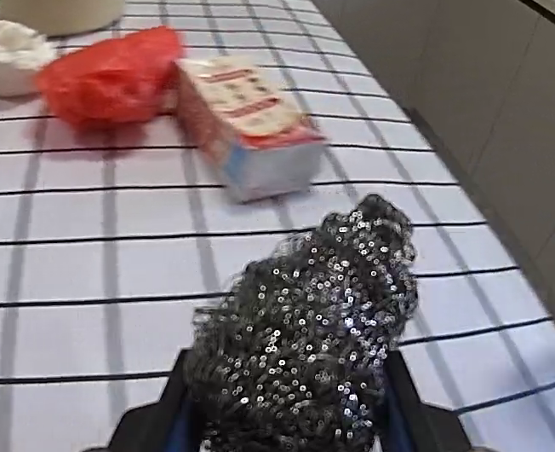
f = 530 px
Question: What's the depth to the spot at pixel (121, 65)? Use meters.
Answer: roughly 0.274m

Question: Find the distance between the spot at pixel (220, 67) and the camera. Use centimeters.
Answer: roughly 31.9cm

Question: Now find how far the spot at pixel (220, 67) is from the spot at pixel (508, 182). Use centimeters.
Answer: roughly 149.3cm

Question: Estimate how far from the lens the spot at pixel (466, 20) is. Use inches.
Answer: roughly 65.8in

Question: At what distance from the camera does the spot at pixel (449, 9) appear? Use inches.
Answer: roughly 69.0in

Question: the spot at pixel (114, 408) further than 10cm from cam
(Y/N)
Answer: Y

